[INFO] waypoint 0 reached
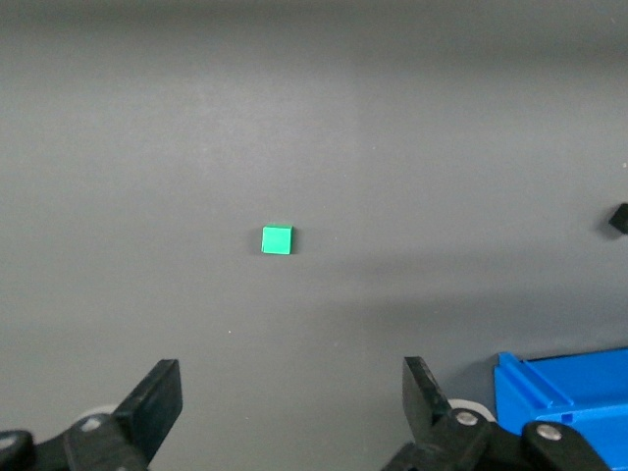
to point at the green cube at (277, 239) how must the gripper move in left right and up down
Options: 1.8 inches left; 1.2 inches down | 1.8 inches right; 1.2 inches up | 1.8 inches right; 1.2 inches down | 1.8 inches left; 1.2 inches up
1.8 inches left; 1.2 inches up
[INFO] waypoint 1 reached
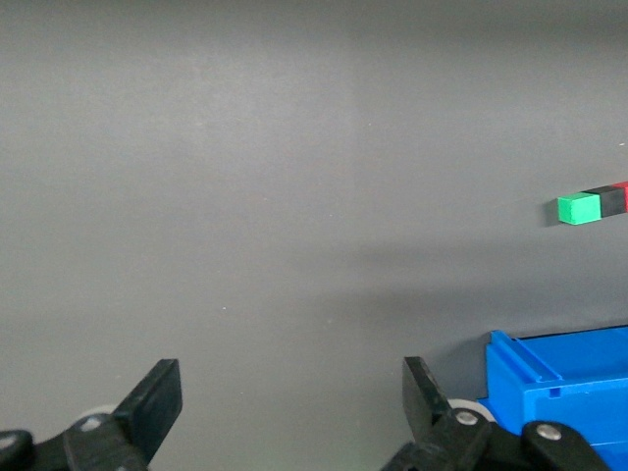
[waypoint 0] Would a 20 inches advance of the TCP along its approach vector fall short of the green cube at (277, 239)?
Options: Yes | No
No
